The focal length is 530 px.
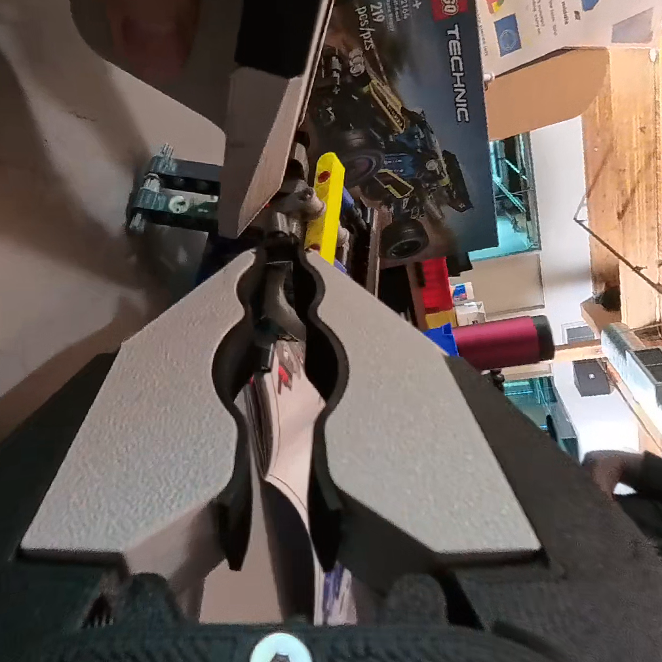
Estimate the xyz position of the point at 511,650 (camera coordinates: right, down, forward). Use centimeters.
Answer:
(1.7, 3.0, 5.5)

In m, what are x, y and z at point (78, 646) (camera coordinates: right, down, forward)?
(-0.025, 0.030, 0.051)

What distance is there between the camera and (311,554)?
11.79 inches

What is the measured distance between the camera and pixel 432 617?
0.06 m

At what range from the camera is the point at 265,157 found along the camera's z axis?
13.2 cm

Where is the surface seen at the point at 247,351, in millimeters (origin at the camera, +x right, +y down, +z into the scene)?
(-18, 4, 109)

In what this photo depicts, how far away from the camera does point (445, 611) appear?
0.201 ft

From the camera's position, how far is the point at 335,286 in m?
0.11

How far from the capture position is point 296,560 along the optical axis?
0.909ft

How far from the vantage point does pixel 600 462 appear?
90.2 cm

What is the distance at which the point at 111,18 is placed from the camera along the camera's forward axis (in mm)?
108

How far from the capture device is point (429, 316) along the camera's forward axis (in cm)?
202.6
